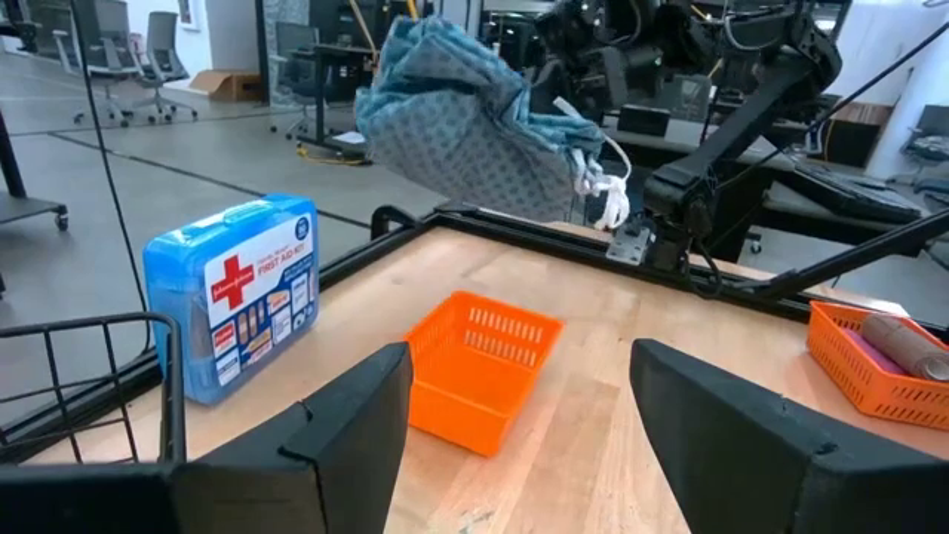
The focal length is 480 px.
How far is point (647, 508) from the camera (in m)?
0.34
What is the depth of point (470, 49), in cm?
44.9
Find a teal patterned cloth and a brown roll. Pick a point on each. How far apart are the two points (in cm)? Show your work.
Teal patterned cloth: pixel (452, 131), depth ≈ 47.4 cm
Brown roll: pixel (891, 335), depth ≈ 48.7 cm
Gap across the image ≈ 49.3 cm
Depth gap = 48.7 − 47.4 = 1.3 cm
Distance = √(gap across the image² + depth gap²) = √(49.3² + 1.3²) = 49.3 cm
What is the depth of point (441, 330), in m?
0.46
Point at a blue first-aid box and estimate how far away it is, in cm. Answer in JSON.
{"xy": [232, 282], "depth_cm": 36.0}
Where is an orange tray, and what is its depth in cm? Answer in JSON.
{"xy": [482, 341], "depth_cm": 48.8}
